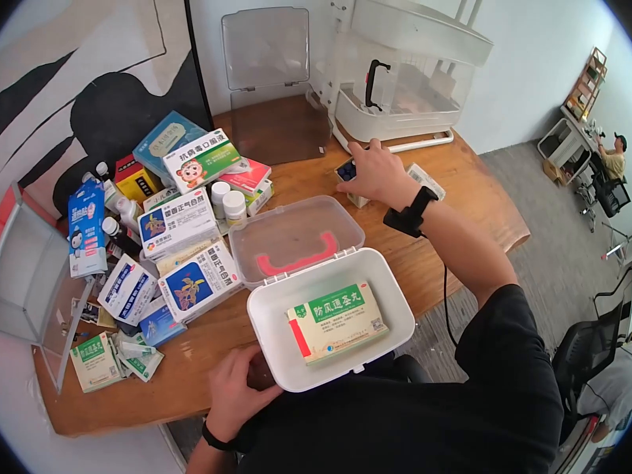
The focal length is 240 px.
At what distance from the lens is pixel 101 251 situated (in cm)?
31.5

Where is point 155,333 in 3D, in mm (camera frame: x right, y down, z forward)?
(-296, 180, 351)

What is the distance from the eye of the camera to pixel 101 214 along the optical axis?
33.0 centimetres

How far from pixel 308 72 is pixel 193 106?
326 millimetres

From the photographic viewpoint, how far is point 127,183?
40.7cm

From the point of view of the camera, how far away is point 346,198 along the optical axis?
523 millimetres

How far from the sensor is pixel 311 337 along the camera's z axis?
36.3 centimetres

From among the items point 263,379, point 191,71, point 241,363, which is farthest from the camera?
point 191,71

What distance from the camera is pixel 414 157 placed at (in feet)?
2.123

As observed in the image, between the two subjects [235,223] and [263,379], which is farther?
[235,223]

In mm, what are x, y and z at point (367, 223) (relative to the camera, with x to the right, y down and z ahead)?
(111, -28, 519)

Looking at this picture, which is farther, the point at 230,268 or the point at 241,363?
the point at 230,268

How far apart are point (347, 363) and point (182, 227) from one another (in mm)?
368

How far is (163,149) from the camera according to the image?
0.413 meters

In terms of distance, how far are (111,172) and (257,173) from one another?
0.407m

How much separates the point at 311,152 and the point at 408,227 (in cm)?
32.7

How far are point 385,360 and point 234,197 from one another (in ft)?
1.663

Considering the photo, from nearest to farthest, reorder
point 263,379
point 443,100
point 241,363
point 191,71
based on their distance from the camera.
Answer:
point 241,363 < point 263,379 < point 191,71 < point 443,100

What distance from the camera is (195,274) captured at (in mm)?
379

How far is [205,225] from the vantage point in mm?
391

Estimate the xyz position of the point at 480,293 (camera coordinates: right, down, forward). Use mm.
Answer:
(265, 92, 318)

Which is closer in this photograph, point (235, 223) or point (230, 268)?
point (230, 268)

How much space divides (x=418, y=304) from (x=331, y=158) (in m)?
0.395
